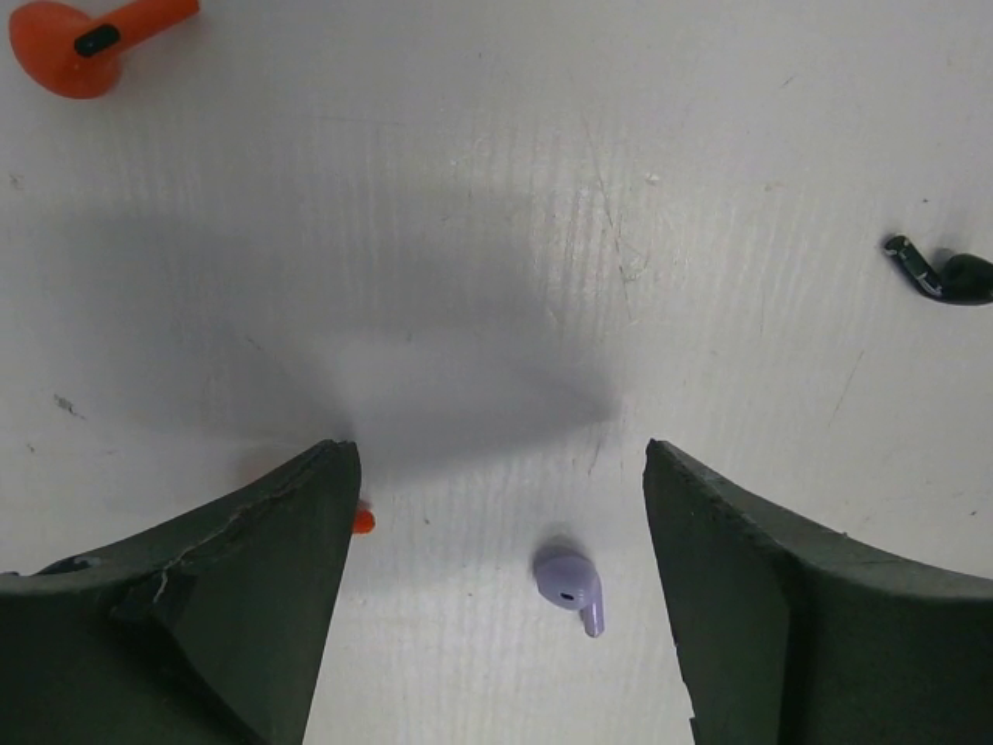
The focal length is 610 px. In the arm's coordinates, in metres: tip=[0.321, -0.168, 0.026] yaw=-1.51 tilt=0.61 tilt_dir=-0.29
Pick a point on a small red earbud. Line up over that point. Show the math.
Small red earbud: at (70, 50)
Spot straight below the gripper: (489, 436)
Offset right in the image ≈ -0.077 m
Offset up in the image ≈ 0.086 m
Image right, in the arm's axes = (cos(yaw), sin(yaw)) = (cos(-1.51), sin(-1.51)) = (0.061, -0.998)
Image up, in the arm's axes = (-sin(yaw), cos(yaw)) = (0.998, 0.061)
Move = offset right × image right + offset up × image up = -0.077 × (0.061, -0.998) + 0.086 × (0.998, 0.061) = (0.081, 0.082) m
Target = tip + move = (0.321, -0.168) + (0.081, 0.082) = (0.402, -0.086) m
Length of the move = √(0.081² + 0.082²) = 0.115 m
Lined up before the move (within 0.02 m)? 0.115 ≥ 0.02, so no
